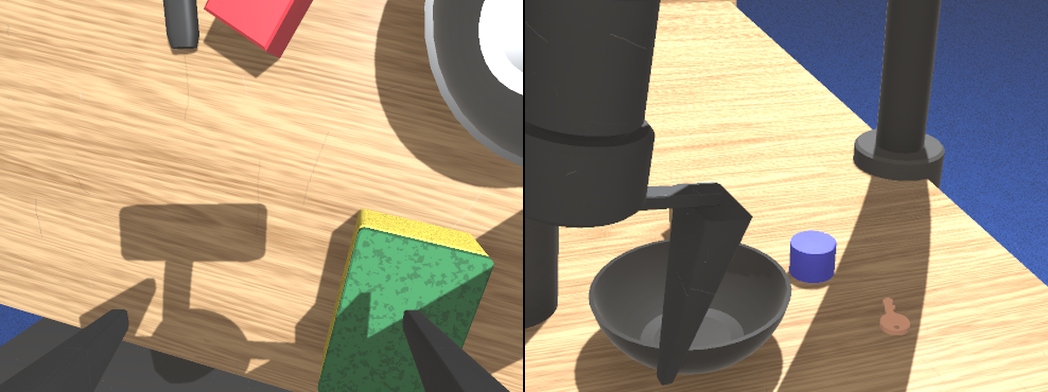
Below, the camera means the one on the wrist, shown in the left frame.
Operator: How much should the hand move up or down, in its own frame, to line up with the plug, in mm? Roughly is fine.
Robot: 115 millimetres up
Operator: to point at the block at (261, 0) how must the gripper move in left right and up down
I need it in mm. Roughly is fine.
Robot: 3 millimetres left, 114 millimetres up
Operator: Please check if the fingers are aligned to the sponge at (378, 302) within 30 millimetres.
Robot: No
